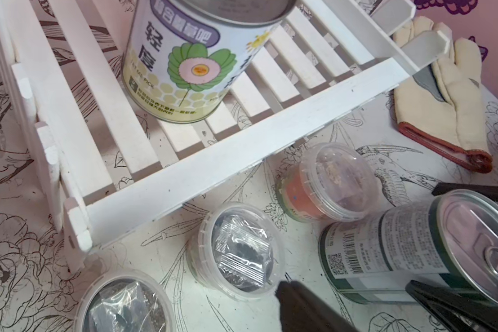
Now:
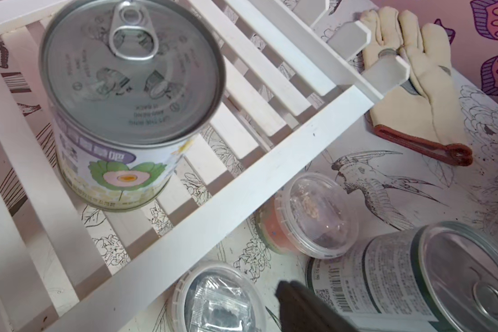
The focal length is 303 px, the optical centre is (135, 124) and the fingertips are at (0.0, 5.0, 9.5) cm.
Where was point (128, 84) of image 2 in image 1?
out of view
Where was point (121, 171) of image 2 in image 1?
[199, 59]
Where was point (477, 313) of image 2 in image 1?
[487, 271]
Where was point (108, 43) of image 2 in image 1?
out of view
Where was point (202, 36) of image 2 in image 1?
out of view
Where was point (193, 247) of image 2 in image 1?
[238, 158]
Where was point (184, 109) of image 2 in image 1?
[263, 8]
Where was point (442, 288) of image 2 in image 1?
[455, 245]
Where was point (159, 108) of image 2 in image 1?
[242, 2]
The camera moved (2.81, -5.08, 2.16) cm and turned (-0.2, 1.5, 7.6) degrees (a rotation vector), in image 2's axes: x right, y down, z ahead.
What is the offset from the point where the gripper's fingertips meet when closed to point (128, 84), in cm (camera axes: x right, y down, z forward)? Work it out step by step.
Match in image 1: out of view, so can't triangulate
Depth ≈ 11.7 cm
Right of the camera = (x − centre x) × depth ÷ focal length = (128 − 135) × 11.7 ÷ 303 = -0.3 cm
Down from the camera = (y − centre y) × depth ÷ focal length = (84 − 124) × 11.7 ÷ 303 = -1.5 cm
From the fingertips = (right, down, depth) − fingertips = (-0.3, -1.5, 11.7) − (0.0, 5.0, 9.5) = (-0.3, -6.5, 2.2) cm
Would the fingertips close on that exact spot? no
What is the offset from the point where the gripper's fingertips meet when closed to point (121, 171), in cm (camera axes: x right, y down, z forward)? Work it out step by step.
Match in image 1: (199, 59)
Lens distortion: small
With the camera's turn undone = (199, 59) rotated by (0.2, -1.5, -7.6) degrees = (182, 51)
Parallax in y = 51 − 171 = -120 px
Pixels from centre = 51 − 124 = -73 px
Depth = (focal length × move down − pixels from centre × move ahead) ÷ parallax = (303 × (-5.08) − (-73) × 2.16) ÷ (-120) = (-1539.24 − (-157.68)) ÷ (-120) = -1381.56 ÷ (-120) = 11.5 cm
Right of the camera = (x − centre x) × depth ÷ focal length = (121 − 135) × 11.5 ÷ 303 = -0.5 cm
Down from the camera = (y − centre y) × depth ÷ focal length = (171 − 124) × 11.5 ÷ 303 = 1.8 cm
From the fingertips = (right, down, depth) − fingertips = (-0.5, 1.8, 11.5) − (0.0, 5.0, 9.5) = (-0.5, -3.2, 2.0) cm
Would the fingertips close on that exact spot? no
